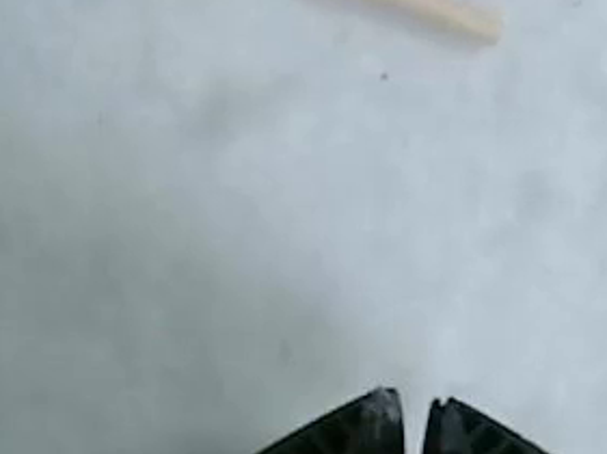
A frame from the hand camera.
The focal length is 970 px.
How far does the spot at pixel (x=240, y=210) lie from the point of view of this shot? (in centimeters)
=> 16 cm
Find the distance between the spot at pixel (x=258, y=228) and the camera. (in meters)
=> 0.16 m
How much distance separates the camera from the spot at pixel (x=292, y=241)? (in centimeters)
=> 16 cm
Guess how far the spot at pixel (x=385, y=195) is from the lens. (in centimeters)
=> 17 cm
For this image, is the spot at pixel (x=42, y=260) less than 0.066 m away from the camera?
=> no
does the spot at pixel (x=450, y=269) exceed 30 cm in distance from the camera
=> no
